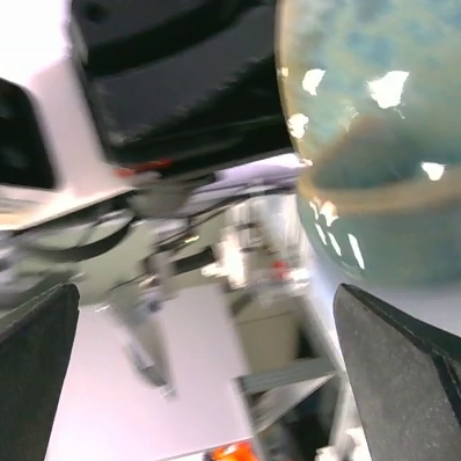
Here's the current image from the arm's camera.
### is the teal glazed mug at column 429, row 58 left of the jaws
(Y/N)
N

